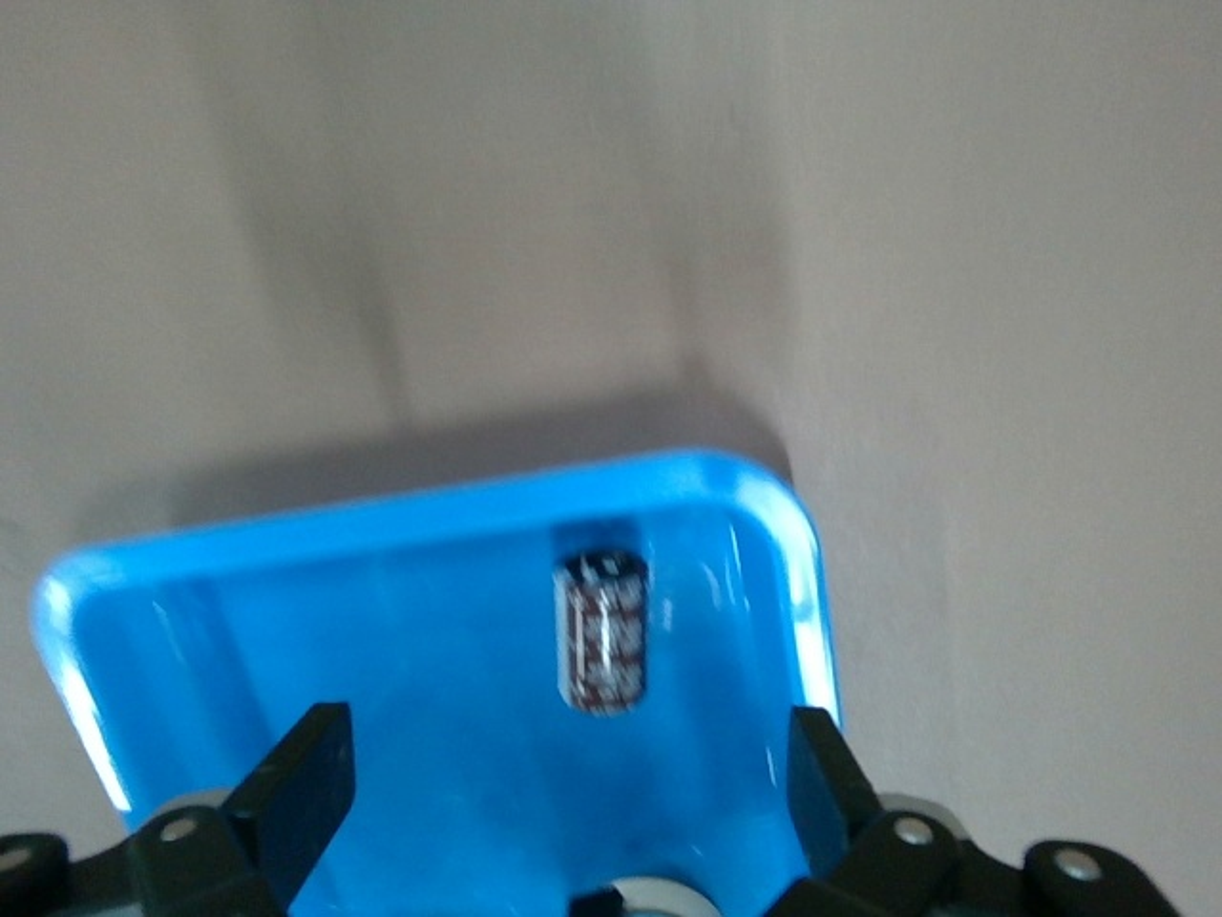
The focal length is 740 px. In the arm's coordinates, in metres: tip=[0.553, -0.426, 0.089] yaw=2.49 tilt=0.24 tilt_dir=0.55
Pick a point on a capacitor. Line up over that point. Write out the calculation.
Capacitor: at (602, 627)
Going straight down, the gripper lands at: (601, 602)
Offset right in the image ≈ 0.000 m
Offset up in the image ≈ -0.009 m
Image right, in the arm's axes = (cos(yaw), sin(yaw)) = (cos(2.49), sin(2.49)) = (-0.795, 0.606)
Image up, in the arm's axes = (-sin(yaw), cos(yaw)) = (-0.606, -0.795)
Move = offset right × image right + offset up × image up = 0.000 × (-0.795, 0.606) + (-0.009) × (-0.606, -0.795) = (0.005, 0.007) m
Target = tip + move = (0.553, -0.426) + (0.005, 0.007) = (0.558, -0.419) m
Length of the move = √(0.005² + 0.007²) = 0.009 m
Lined up before moving (within 0.02 m)? 0.009 < 0.02, so yes
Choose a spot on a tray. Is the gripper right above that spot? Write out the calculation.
Tray: at (287, 631)
Going straight down, the gripper lands at: (601, 602)
Offset right in the image ≈ -0.122 m
Offset up in the image ≈ -0.030 m
Image right, in the arm's axes = (cos(yaw), sin(yaw)) = (cos(2.49), sin(2.49)) = (-0.795, 0.606)
Image up, in the arm's axes = (-sin(yaw), cos(yaw)) = (-0.606, -0.795)
Move = offset right × image right + offset up × image up = -0.122 × (-0.795, 0.606) + (-0.030) × (-0.606, -0.795) = (0.115, -0.050) m
Target = tip + move = (0.553, -0.426) + (0.115, -0.050) = (0.668, -0.476) m
Length of the move = √(0.115² + (-0.050)²) = 0.125 m
Lined up (within 0.02 m)? 0.125 ≥ 0.02, so no
